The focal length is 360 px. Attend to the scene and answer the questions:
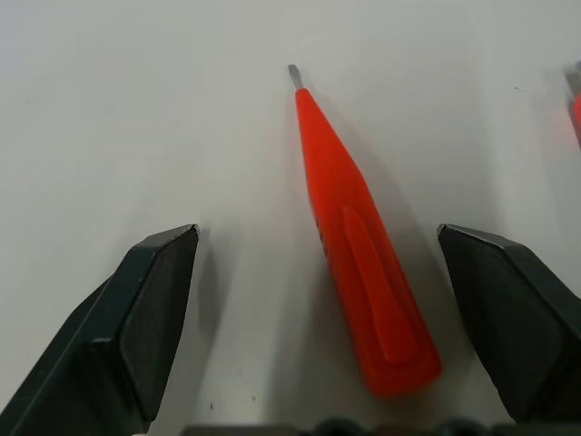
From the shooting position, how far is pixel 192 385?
0.086m

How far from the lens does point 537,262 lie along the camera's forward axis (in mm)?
69

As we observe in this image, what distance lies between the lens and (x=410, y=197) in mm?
101

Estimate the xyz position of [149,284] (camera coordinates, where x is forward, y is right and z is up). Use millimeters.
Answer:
(68, -27, -12)

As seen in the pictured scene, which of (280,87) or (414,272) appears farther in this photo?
(280,87)

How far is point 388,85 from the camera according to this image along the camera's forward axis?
0.124 meters

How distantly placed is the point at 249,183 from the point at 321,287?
3.8cm

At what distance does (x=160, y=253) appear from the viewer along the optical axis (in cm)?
7.4

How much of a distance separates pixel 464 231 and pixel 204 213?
0.070 m

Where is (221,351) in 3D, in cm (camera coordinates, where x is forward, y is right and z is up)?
(8.9, -1.8, -3.3)

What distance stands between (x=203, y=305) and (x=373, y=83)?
93 millimetres

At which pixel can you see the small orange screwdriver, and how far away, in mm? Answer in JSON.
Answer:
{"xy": [359, 250], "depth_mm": 87}

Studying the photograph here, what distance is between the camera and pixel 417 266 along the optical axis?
0.094 m

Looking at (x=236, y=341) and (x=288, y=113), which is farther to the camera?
(x=288, y=113)

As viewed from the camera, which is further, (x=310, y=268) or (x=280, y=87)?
(x=280, y=87)

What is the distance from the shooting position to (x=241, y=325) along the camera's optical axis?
0.092 metres

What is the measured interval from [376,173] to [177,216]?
0.060 metres

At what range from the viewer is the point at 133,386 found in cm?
6.2
